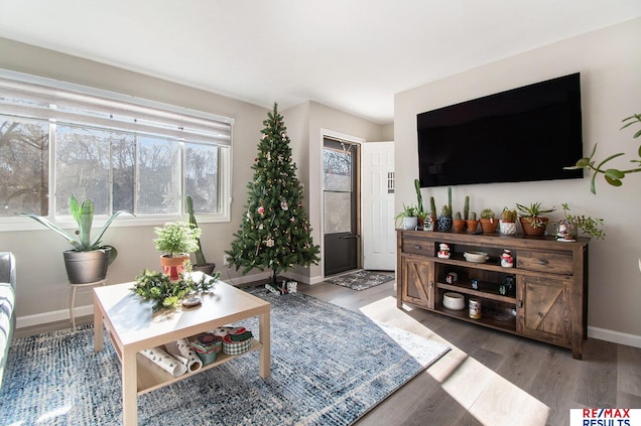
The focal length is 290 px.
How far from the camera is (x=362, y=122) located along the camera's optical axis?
4.67 metres

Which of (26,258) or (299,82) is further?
(299,82)

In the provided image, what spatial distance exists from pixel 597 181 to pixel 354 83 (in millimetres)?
2412

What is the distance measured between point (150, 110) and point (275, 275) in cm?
233

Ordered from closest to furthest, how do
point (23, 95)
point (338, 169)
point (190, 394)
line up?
point (190, 394), point (23, 95), point (338, 169)

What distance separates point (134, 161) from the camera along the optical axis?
3157mm

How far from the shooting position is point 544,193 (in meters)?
2.52

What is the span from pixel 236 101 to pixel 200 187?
1.25m

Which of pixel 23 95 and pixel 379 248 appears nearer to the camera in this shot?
pixel 23 95

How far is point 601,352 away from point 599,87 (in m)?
1.99

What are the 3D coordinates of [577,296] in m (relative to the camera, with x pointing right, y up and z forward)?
(1.73, -0.56, 1.97)

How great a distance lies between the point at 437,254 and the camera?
2731 millimetres

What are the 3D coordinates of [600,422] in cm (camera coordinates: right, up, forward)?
(133, -100, 139)

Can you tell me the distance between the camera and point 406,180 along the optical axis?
3485 mm

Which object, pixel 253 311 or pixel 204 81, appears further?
pixel 204 81

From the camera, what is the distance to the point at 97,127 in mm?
2866

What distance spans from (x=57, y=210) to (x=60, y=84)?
1.15 m

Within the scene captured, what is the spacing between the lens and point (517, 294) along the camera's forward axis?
7.34 feet

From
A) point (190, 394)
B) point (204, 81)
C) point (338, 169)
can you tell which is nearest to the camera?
point (190, 394)

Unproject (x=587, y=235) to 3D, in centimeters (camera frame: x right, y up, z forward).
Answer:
(213, -18, 233)

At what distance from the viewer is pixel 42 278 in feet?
8.56

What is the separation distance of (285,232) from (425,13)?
2.43 m

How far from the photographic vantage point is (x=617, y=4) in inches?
79.2
